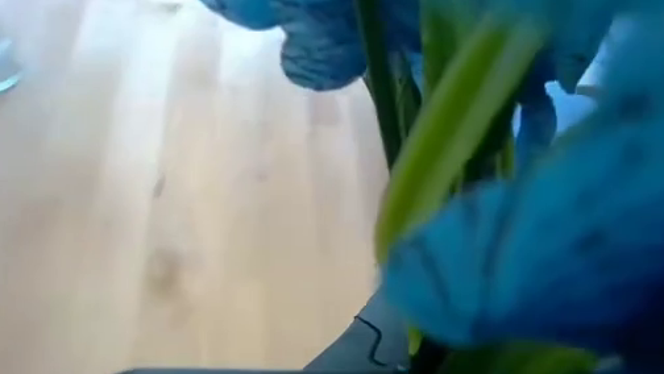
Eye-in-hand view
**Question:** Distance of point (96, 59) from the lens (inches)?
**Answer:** Close to 17.5 in.

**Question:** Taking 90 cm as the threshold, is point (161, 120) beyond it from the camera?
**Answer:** No

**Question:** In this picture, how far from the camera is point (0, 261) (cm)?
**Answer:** Looks like 32.9 cm.

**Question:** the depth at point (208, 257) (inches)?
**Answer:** 14.1 in, roughly.

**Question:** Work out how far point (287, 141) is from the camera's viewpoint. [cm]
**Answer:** The depth is 43.6 cm.

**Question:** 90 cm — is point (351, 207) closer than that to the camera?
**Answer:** Yes

